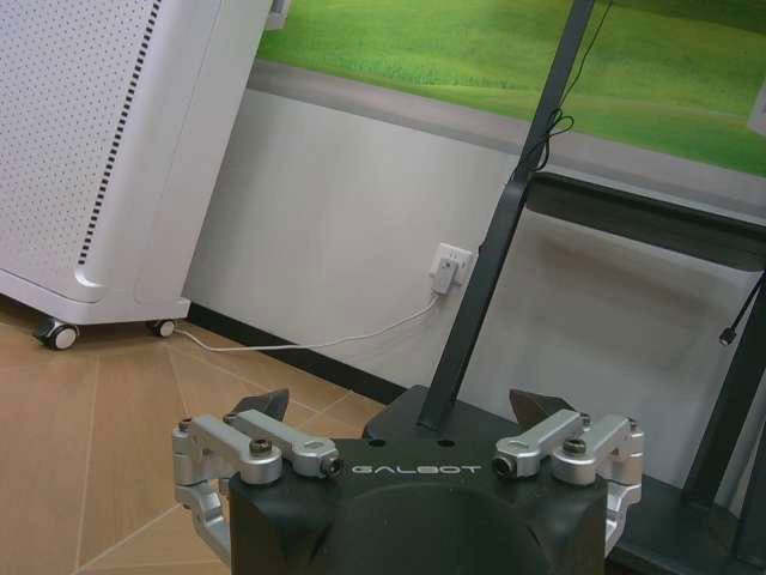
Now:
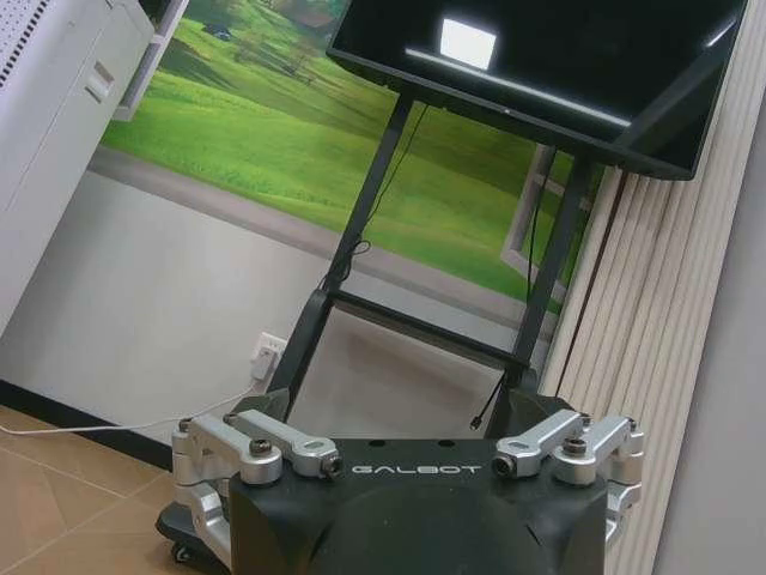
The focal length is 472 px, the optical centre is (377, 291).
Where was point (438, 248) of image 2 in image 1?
[656, 124]
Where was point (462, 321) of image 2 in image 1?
hidden
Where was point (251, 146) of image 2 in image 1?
[413, 32]
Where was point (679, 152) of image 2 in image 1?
out of view
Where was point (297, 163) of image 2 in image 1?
[467, 43]
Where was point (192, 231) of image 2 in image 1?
[356, 139]
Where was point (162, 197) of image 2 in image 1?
[322, 105]
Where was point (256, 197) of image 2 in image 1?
[423, 90]
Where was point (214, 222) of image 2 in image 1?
[379, 125]
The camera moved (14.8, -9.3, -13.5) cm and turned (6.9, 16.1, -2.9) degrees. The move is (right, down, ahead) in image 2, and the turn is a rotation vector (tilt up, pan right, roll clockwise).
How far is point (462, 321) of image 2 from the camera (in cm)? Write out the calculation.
In image 1: hidden, so can't triangulate
Depth by eye: about 135.0 cm
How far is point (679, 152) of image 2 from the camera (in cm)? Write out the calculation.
In image 1: out of view, so can't triangulate
Depth by eye: about 115.3 cm
